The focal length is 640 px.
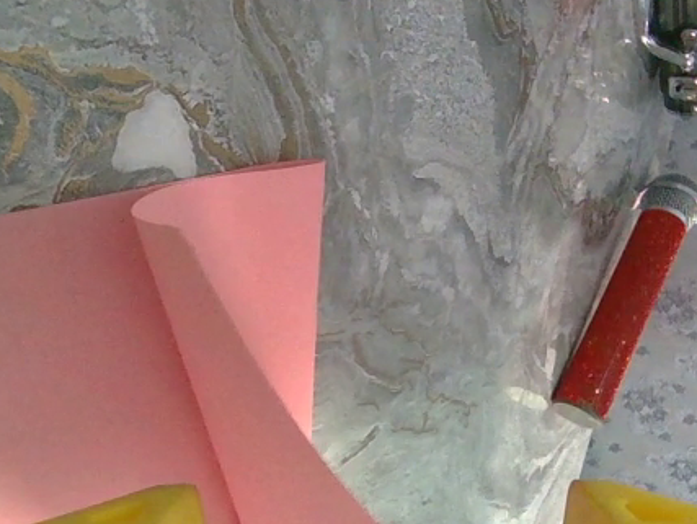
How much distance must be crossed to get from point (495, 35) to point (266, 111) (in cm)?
13.1

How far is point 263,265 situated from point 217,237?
0.020 meters

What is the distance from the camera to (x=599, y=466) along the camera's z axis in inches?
28.18

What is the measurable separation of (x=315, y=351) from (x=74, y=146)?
0.340 ft

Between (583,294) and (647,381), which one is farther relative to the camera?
(647,381)

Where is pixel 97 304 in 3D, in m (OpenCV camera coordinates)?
(-0.052, 0.009, 0.133)

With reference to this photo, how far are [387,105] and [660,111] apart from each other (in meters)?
0.425

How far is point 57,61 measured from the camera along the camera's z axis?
116mm

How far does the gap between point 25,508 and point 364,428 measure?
0.439ft

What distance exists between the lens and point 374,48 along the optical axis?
7.49 inches

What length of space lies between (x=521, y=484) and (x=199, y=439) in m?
0.356

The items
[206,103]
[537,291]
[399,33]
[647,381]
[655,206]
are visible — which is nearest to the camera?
[206,103]

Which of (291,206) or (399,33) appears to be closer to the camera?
(291,206)

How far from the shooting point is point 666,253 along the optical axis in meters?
0.497

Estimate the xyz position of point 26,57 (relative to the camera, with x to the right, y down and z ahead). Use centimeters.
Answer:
(-5.5, -3.5, 11.1)

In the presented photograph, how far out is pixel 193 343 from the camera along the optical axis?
144 millimetres

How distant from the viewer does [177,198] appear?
0.467 ft

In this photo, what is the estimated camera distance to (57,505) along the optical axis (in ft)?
0.446

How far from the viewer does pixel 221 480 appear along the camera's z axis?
17.3cm

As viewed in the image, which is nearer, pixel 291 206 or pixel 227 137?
pixel 227 137

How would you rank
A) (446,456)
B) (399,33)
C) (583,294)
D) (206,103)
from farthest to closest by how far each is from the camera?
(583,294), (446,456), (399,33), (206,103)

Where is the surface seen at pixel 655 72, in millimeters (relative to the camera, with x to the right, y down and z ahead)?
(239, -147, 490)

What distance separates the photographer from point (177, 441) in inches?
6.20
